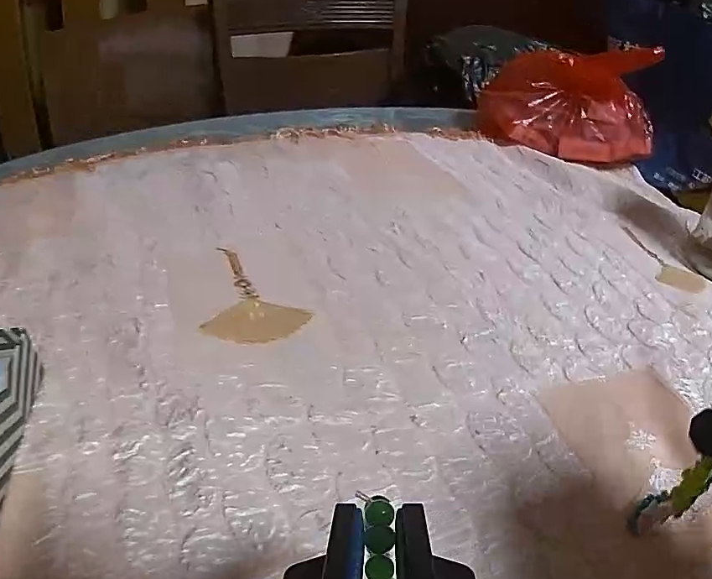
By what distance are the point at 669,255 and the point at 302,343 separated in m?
0.386

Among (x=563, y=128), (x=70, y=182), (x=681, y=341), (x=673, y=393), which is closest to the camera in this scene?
(x=673, y=393)

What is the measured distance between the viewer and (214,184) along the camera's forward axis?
0.485 metres

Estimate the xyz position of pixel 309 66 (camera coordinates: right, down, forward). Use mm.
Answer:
(-92, -439, 941)

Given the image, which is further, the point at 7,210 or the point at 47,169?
the point at 47,169

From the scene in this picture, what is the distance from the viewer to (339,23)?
0.931 metres

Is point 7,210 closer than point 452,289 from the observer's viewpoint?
No

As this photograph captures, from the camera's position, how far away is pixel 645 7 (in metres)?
0.578

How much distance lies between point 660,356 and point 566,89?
1.290 ft

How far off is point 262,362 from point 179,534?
118 mm

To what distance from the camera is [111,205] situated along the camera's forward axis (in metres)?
0.454

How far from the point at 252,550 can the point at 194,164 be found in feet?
1.379

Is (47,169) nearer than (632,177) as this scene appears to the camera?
Yes

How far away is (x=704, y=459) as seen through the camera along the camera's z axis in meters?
0.172

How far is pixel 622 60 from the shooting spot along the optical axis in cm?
50.5

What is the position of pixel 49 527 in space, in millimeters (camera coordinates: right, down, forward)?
(-155, 109, 202)

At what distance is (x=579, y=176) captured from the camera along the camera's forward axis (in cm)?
54.9

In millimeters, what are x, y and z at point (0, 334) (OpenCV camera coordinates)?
(-216, 16, 259)

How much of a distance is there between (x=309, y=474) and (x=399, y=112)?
0.569m

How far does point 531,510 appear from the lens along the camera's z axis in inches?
9.05

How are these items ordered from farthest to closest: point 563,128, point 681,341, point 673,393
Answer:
point 563,128
point 681,341
point 673,393

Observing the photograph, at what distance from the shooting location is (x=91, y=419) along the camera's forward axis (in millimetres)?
259

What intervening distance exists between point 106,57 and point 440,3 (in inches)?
28.05
